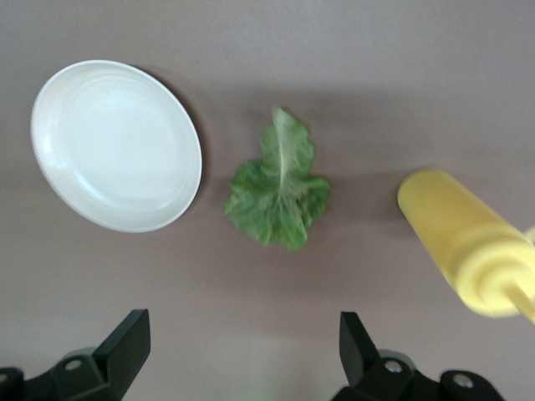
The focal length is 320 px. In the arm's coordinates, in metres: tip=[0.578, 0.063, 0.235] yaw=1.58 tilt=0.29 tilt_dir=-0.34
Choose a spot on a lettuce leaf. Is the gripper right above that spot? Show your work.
Lettuce leaf: at (278, 185)
Where the gripper would land: (277, 179)
Error right in the picture ≈ 0.001 m
Error up in the picture ≈ -0.006 m
Picture right, in the arm's axes = (cos(yaw), sin(yaw)) = (cos(1.58), sin(1.58)) = (-0.009, 1.000)
Picture up, in the arm's axes = (-sin(yaw), cos(yaw)) = (-1.000, -0.009)
Move = error right × picture right + error up × picture up = 0.001 × (-0.009, 1.000) + (-0.006) × (-1.000, -0.009) = (0.006, 0.001) m
Target = tip + move = (0.578, 0.063) + (0.006, 0.001) = (0.584, 0.064) m
Distance to move = √(0.006² + 0.001²) = 0.006 m
Lined up (within 0.02 m)? 0.006 < 0.02, so yes
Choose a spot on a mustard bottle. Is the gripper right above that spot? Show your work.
Mustard bottle: at (464, 242)
Where the gripper would land: (277, 179)
Error right in the picture ≈ 0.148 m
Error up in the picture ≈ -0.002 m
Picture right, in the arm's axes = (cos(yaw), sin(yaw)) = (cos(1.58), sin(1.58)) = (-0.009, 1.000)
Picture up, in the arm's axes = (-sin(yaw), cos(yaw)) = (-1.000, -0.009)
Move = error right × picture right + error up × picture up = 0.148 × (-0.009, 1.000) + (-0.002) × (-1.000, -0.009) = (0.001, 0.148) m
Target = tip + move = (0.578, 0.063) + (0.001, 0.148) = (0.579, 0.211) m
Distance to move = √(0.001² + 0.148²) = 0.148 m
Lined up (within 0.02 m)? 0.148 ≥ 0.02, so no
